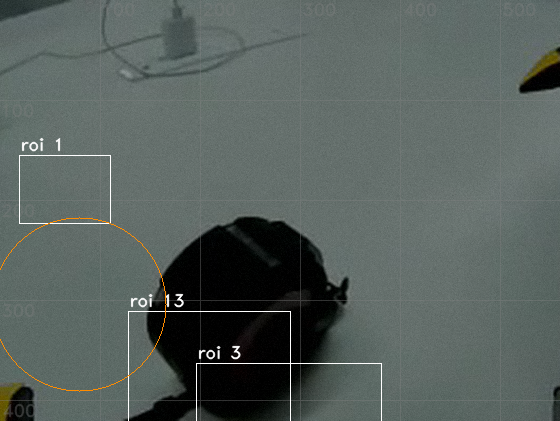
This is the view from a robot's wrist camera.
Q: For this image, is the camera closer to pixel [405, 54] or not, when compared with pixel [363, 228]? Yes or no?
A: No
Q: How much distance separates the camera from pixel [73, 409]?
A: About 20.9cm
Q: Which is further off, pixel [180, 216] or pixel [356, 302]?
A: Pixel [180, 216]
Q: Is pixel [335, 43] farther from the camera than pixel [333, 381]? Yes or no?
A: Yes
